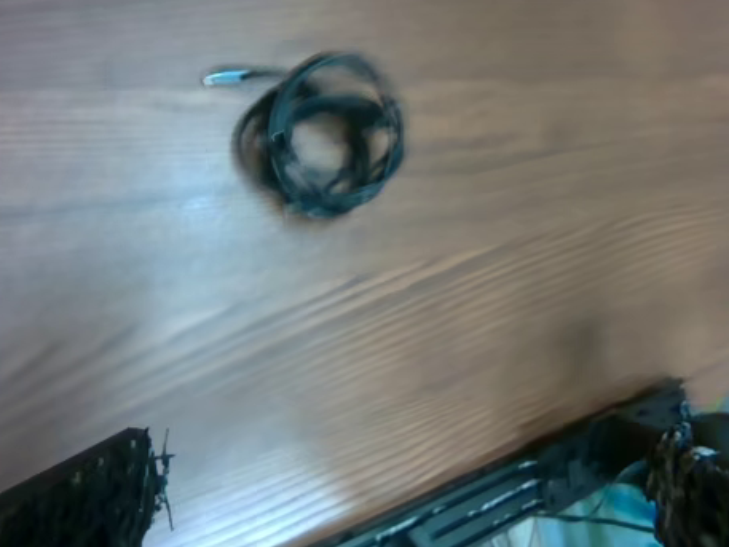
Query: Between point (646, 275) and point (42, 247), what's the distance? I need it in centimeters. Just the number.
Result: 60
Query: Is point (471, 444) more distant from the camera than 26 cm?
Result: yes
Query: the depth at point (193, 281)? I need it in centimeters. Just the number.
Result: 40
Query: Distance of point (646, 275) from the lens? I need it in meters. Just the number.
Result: 0.60
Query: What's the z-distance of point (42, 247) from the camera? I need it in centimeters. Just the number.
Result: 36
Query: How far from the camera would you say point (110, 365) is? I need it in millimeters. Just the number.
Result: 373
